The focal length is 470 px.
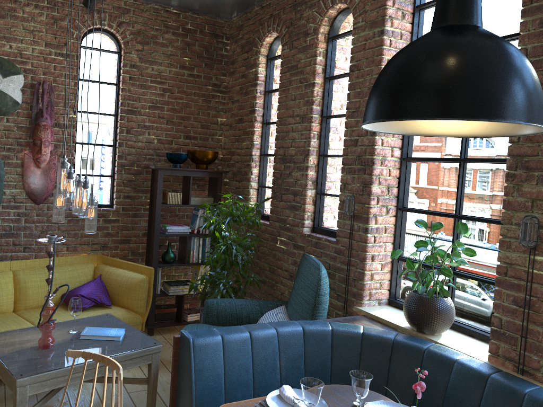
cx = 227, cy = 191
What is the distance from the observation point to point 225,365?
2.42 m

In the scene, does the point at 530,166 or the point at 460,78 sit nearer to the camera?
the point at 460,78

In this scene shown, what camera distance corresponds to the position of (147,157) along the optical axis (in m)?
4.80

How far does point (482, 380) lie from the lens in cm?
219

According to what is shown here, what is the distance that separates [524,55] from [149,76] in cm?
389

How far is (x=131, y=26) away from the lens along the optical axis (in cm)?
465

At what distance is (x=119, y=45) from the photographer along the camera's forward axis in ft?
15.4

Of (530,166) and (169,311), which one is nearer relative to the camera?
(530,166)

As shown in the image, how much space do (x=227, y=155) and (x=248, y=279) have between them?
1.66 metres

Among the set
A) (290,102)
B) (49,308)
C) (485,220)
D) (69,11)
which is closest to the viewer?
(485,220)

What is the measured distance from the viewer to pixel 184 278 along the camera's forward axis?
5.09 m

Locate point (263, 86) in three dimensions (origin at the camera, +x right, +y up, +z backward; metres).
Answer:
(0.36, 1.03, -4.58)

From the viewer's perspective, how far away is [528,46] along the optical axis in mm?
2234

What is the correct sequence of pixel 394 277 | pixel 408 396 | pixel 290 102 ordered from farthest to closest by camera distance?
1. pixel 290 102
2. pixel 394 277
3. pixel 408 396

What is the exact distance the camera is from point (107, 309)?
4098 millimetres

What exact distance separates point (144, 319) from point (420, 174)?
2.62 meters

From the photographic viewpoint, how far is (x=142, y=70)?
15.5 ft

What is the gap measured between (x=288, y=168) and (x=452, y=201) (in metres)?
1.42

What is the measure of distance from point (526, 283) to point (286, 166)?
2.14 meters

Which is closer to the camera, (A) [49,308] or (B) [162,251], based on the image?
(A) [49,308]

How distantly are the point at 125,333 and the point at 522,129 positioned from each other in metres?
2.69

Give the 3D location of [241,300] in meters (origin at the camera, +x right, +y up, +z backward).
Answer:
(0.11, -0.85, -3.67)

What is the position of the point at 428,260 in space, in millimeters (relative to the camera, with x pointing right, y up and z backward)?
(1227, -420, -2843)
